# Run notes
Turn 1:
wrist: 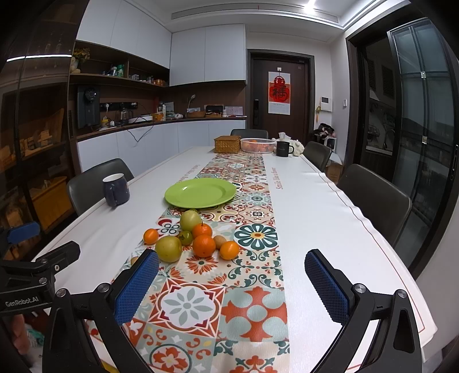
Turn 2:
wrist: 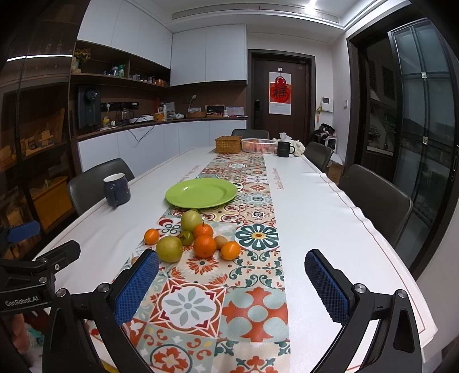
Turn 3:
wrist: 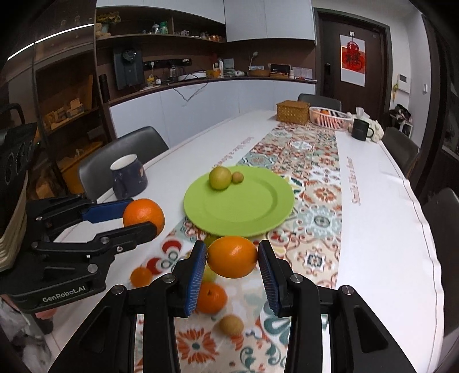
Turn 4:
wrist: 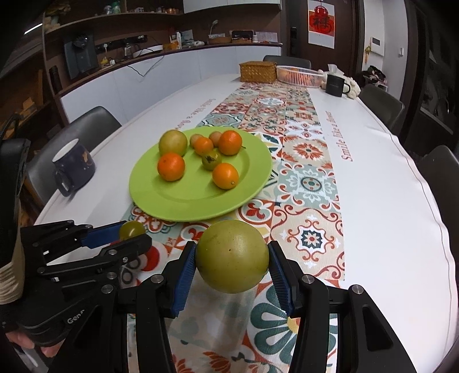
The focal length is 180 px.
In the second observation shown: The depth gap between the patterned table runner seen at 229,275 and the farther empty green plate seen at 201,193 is 0.28 m.
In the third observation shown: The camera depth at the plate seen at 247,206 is 0.34 m.
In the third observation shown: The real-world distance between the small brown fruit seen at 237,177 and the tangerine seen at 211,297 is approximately 0.26 m.
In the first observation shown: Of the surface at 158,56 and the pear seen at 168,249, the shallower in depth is the pear seen at 168,249.
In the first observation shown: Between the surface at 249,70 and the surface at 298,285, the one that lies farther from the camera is the surface at 249,70.
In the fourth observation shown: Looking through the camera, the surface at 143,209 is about 0.20 m away.
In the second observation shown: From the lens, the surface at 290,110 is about 2.27 m away.
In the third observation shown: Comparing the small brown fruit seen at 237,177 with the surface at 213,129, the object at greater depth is the surface at 213,129.
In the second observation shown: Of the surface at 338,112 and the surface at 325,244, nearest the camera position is the surface at 325,244.
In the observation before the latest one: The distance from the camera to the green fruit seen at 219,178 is 0.36 m.
